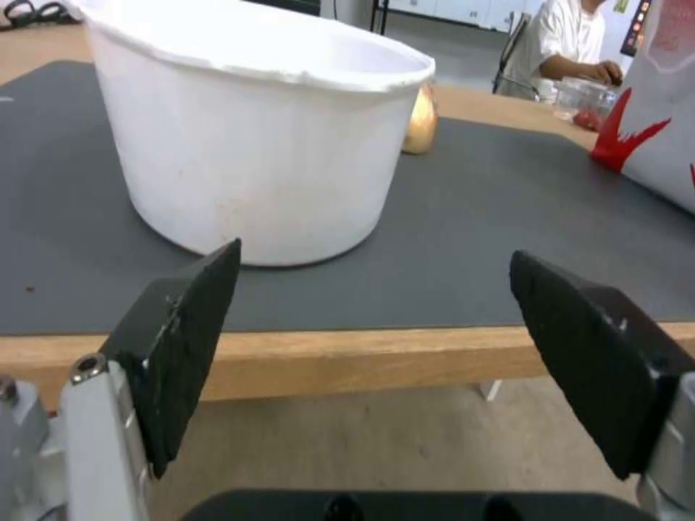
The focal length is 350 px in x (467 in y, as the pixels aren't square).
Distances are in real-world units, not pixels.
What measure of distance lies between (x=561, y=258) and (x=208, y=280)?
0.307 metres

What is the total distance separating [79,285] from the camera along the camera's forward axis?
0.191 metres

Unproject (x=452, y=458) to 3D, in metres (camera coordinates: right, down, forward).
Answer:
(0.326, 0.452, 1.074)

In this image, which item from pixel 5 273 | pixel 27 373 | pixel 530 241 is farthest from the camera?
pixel 530 241

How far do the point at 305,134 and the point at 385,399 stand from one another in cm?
108.5

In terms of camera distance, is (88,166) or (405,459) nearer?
(88,166)

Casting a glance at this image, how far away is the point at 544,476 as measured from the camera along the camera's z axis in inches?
42.59

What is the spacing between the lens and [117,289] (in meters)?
0.194

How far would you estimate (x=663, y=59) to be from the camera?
0.431 metres

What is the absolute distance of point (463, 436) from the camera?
113.3 cm

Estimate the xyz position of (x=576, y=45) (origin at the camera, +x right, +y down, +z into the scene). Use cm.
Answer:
(132.0, -93.2, 198.4)

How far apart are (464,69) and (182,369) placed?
3346 millimetres

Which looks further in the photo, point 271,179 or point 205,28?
point 205,28

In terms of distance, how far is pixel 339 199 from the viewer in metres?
0.214

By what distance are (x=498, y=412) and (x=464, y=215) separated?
3.516 ft

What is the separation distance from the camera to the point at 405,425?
3.689ft

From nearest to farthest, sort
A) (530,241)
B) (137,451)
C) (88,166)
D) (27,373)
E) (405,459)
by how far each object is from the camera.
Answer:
(137,451)
(27,373)
(88,166)
(530,241)
(405,459)

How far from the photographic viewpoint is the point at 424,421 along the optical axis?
1.145m

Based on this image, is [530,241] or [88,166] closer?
[88,166]

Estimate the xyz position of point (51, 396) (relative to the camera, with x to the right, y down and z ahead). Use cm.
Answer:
(-13.7, 4.7, 16.1)

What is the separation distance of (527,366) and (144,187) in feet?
0.861

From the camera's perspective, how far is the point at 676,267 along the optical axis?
1.127ft

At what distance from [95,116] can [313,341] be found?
11.97 inches
